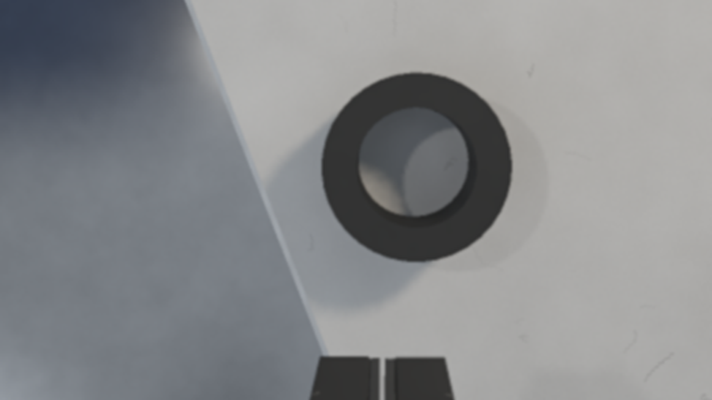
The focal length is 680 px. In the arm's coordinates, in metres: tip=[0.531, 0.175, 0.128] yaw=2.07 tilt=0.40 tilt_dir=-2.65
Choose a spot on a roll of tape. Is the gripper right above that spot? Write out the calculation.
Roll of tape: at (443, 222)
Where the gripper would land: (381, 287)
Gap right in the image ≈ 0.016 m
Gap up in the image ≈ 0.023 m
Image right, in the arm's axes = (cos(yaw), sin(yaw)) = (cos(2.07), sin(2.07)) = (-0.479, 0.878)
Image up, in the arm's axes = (-sin(yaw), cos(yaw)) = (-0.878, -0.479)
Move = gap right * image right + gap up * image up = 0.016 * (-0.479, 0.878) + 0.023 * (-0.878, -0.479) = (-0.028, 0.003) m
Goal = tip + move = (0.531, 0.175) + (-0.028, 0.003) = (0.503, 0.178) m
Length of the move = sqrt((-0.028)^2 + 0.003^2) = 0.028 m
Lined up (within 0.02 m)? 0.028 >= 0.02, so no
